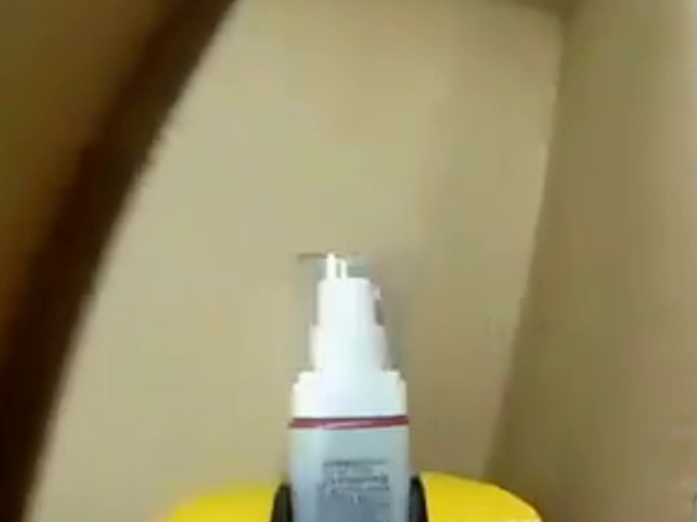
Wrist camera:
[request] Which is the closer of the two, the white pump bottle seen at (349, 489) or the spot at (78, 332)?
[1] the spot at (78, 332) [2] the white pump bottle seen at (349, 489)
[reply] 2
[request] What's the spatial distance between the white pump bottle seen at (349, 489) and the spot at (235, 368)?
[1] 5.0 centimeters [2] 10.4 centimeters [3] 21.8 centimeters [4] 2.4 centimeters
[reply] 1
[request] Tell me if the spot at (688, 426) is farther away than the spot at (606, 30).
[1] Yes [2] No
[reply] 2
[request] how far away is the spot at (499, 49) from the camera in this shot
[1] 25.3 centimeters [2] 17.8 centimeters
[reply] 2
